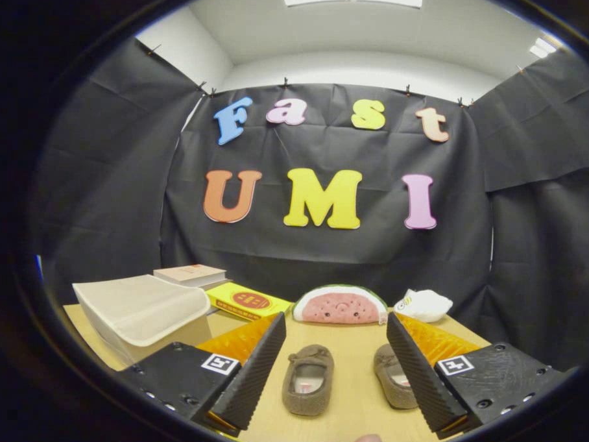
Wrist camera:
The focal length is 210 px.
Give the depth of the surface at (363,332) relative to the camera. Give it in centimeters. Roughly is fine. Number only.

49

What is the depth value of the surface at (431,201), in centimeters? Roughly is fine. Number only.

84

Guess how far the surface at (383,74) is from the lens. Give it in centimeters. Roughly is fine. Number only.

98

What's the range from the camera to the surface at (340,98), in centimeters? Roughly is fine. Number only.

100

How far back from the lens is the surface at (453,330), in centimeters? Roughly is fine. Number only.

38

Distance of the surface at (359,81) from the lens, in centimeters? Roughly is fine. Number only.

101

What's the depth of the surface at (290,135) in this frame, in centimeters? Roughly is fine. Number only.

103

